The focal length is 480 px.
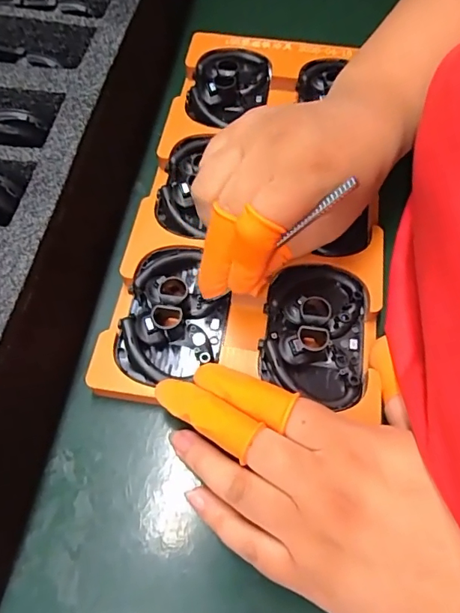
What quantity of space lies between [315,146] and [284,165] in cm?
1.7

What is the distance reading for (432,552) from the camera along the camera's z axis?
192 millimetres

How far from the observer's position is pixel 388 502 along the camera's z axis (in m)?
0.200

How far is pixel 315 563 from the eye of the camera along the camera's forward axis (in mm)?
205

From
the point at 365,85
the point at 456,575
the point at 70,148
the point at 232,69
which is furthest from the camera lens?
the point at 232,69

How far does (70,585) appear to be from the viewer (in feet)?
0.737

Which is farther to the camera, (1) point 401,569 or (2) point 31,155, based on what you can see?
(2) point 31,155

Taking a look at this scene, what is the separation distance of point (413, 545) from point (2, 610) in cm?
18.5

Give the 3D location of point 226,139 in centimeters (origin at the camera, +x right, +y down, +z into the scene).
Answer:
(-0.2, -8.6, 24.9)

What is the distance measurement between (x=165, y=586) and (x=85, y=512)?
53mm

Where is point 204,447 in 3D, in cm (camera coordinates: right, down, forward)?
(-1.3, 6.9, 23.7)

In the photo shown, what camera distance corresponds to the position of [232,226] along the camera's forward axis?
0.238m

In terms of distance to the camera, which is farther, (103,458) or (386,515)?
(103,458)

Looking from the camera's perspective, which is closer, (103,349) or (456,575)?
(456,575)

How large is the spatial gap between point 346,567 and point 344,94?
24.0cm

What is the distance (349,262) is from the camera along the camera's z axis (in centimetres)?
29.1

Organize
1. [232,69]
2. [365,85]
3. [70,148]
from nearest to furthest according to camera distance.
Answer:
[70,148] < [365,85] < [232,69]

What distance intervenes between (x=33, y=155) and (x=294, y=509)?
0.689ft

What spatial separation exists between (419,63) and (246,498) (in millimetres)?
249

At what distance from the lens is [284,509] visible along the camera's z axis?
8.21 inches

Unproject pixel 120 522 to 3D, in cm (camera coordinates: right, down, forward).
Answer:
(-5.4, 10.7, 23.7)

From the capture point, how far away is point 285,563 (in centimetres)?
20.9

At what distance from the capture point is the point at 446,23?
27.6cm
